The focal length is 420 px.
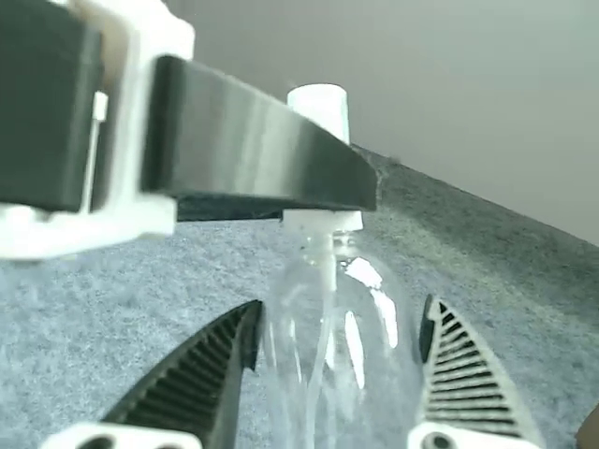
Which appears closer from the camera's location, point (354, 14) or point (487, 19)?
point (487, 19)

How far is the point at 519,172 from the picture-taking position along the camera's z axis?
429 mm

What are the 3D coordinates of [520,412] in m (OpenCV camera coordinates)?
(0.041, 0.036, 0.082)

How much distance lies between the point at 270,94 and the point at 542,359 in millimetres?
457

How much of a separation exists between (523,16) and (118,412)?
43.7 cm

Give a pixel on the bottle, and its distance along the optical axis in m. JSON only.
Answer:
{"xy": [327, 365], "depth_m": 0.102}

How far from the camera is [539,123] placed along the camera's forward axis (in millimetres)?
403

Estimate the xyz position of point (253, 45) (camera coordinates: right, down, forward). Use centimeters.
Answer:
(-7.7, -24.4, 57.3)

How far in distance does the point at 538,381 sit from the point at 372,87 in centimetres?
35.0

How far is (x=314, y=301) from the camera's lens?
10.6 centimetres

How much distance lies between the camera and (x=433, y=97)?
454mm

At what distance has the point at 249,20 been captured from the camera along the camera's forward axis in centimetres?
56.1

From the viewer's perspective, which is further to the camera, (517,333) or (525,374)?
(517,333)

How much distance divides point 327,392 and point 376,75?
441 mm

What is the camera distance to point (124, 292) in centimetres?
28.8

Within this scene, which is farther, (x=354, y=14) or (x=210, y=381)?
(x=354, y=14)

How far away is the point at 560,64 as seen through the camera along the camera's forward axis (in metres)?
0.38

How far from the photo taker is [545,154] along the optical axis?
41.0cm
